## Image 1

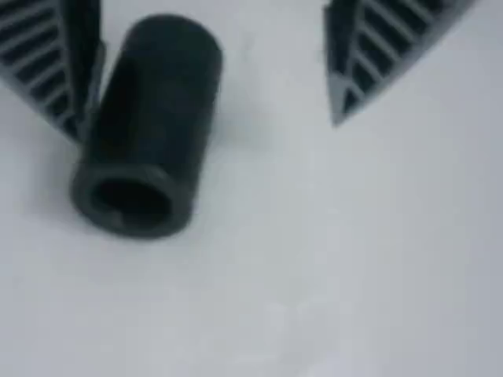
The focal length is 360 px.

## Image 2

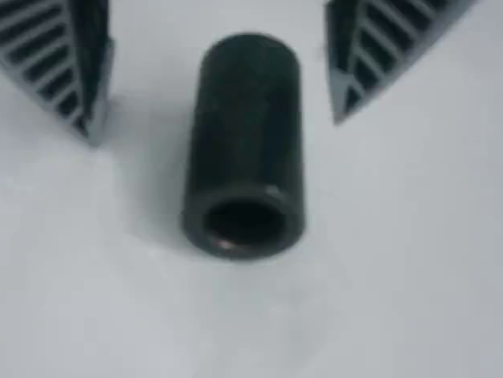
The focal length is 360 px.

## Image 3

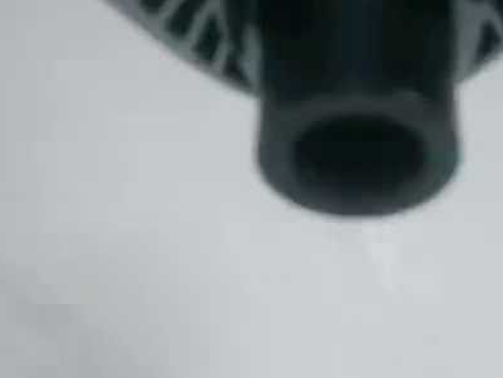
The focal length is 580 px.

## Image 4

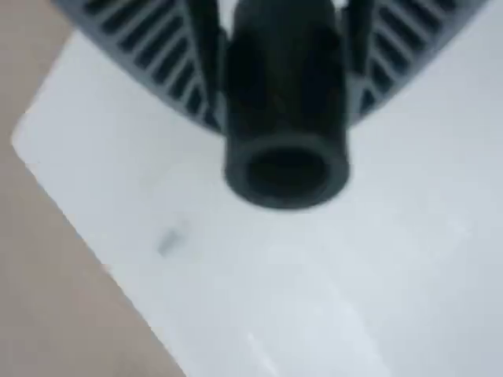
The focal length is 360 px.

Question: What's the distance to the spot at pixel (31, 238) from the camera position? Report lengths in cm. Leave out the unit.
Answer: 28.4

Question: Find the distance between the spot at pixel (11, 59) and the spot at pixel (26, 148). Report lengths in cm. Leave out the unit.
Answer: 8.5

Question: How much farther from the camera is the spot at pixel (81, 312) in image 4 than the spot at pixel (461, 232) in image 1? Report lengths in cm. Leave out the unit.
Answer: 14.1

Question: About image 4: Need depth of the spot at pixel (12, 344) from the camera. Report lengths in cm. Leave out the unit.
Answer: 26.3

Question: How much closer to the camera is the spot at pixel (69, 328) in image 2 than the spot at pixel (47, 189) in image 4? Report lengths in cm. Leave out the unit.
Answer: 10.0

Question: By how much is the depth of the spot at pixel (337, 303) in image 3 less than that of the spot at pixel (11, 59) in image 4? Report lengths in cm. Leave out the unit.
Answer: 9.9

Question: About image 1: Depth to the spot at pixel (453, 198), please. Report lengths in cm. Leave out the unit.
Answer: 13.9

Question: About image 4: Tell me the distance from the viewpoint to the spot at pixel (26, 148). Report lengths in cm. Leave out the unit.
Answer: 29.6

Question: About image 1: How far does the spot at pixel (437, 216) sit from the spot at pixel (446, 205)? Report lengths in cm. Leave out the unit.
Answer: 0.6

